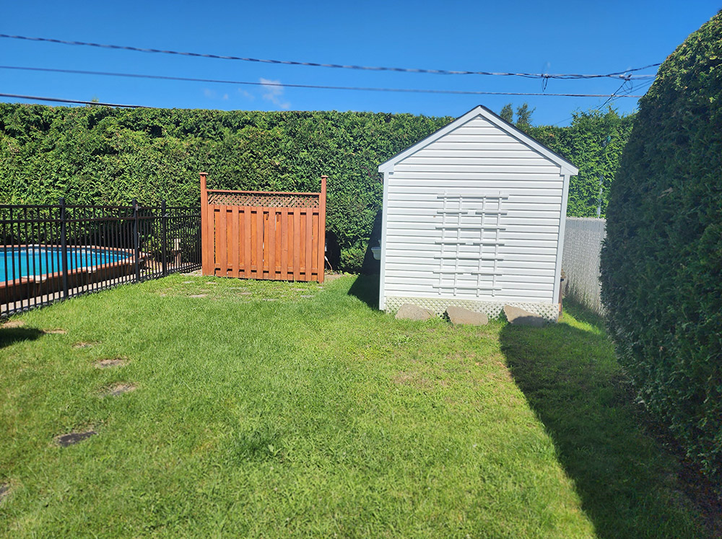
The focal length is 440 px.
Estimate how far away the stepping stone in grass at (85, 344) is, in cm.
518.8
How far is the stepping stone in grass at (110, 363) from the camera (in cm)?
465.6
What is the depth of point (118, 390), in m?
4.012
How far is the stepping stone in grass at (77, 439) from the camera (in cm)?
320.7
